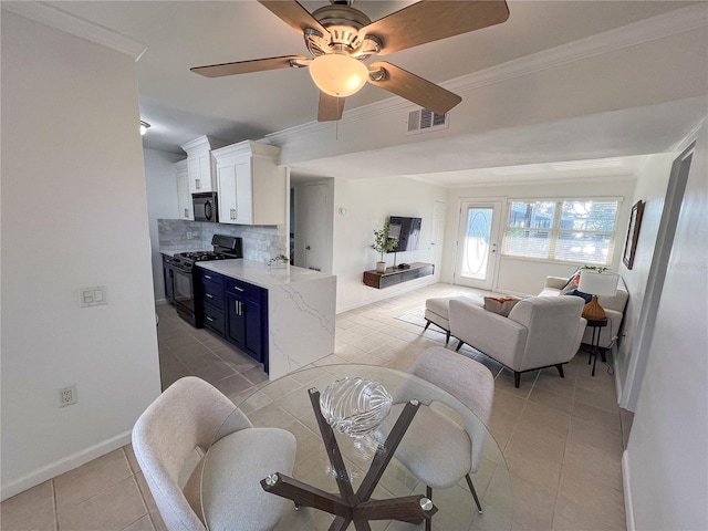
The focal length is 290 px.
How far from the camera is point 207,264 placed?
352cm

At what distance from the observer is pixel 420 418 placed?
61.1 inches

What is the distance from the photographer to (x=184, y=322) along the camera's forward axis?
157 inches

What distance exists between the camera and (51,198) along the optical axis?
154 cm

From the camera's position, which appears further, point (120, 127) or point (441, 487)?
point (120, 127)

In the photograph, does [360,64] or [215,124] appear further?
[215,124]

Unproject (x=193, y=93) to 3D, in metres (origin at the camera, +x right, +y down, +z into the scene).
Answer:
(-1.30, -1.39, 2.33)

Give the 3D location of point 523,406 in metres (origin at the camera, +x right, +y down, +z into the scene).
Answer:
(1.44, 1.20, 2.44)

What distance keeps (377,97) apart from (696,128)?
1959mm

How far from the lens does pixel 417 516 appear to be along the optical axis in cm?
106

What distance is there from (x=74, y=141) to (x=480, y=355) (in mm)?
3941

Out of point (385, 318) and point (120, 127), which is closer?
point (120, 127)

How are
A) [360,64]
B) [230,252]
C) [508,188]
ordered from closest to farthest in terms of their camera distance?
[360,64] < [230,252] < [508,188]

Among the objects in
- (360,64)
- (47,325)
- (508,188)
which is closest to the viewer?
(360,64)

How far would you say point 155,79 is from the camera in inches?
82.4

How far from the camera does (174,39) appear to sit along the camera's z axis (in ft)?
5.37

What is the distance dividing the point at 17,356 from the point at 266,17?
218 centimetres

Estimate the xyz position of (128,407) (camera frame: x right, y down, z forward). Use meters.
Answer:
(-1.51, 0.95, 1.93)

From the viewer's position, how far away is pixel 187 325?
153 inches

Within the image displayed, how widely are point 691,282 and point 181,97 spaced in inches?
138

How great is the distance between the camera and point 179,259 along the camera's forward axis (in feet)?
12.9

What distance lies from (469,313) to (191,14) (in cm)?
314

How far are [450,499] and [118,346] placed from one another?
2.11 meters
